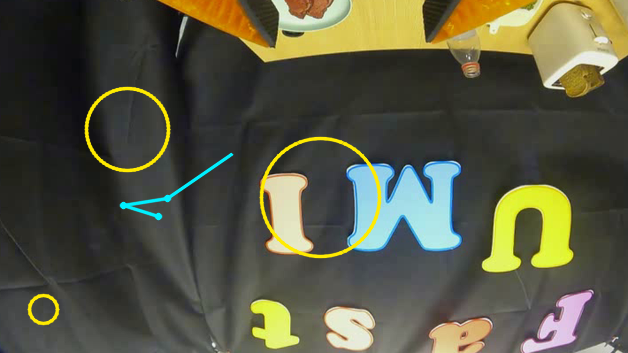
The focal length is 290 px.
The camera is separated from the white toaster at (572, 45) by 31 cm.
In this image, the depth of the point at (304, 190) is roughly 89 cm.
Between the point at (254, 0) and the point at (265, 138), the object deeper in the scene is the point at (265, 138).
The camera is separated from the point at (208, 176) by 94 cm.
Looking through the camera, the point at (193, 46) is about 86 cm away.
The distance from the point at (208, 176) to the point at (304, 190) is 35 cm.
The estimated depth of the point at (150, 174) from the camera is 82 cm.
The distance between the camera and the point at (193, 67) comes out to 87 cm.
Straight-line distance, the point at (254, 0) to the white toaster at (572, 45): 59 cm.
